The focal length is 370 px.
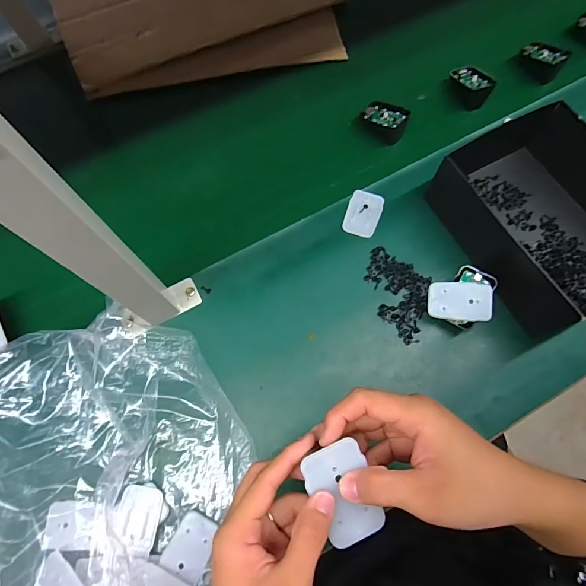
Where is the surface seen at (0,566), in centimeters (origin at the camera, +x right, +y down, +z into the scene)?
(-29.7, 27.7, 37.6)

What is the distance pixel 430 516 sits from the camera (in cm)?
22.9

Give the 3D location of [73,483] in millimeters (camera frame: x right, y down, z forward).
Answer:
(-225, 196, 381)

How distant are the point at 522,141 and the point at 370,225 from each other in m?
0.250

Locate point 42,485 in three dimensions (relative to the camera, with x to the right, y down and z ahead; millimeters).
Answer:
(-265, 203, 391)

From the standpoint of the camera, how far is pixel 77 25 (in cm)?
58.7

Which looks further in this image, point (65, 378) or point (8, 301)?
point (8, 301)

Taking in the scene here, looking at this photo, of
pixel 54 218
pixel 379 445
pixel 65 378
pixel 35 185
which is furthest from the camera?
pixel 65 378

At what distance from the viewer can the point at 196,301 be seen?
0.468m

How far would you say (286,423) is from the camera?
416 mm

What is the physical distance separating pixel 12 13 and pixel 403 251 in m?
0.690

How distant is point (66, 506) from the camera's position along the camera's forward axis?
0.397 metres

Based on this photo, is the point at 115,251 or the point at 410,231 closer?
the point at 115,251

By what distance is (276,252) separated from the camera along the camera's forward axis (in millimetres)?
481

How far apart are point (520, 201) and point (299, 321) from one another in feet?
1.146

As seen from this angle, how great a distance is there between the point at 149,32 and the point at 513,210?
2.052 ft

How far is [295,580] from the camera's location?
218 millimetres

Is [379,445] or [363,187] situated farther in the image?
[363,187]

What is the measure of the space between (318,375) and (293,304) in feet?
0.300

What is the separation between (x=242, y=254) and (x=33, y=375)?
27.7cm

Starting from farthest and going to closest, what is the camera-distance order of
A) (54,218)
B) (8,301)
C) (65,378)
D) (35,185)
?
(8,301)
(65,378)
(54,218)
(35,185)

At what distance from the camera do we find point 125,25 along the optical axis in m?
0.592

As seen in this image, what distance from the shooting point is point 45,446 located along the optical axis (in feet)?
1.321
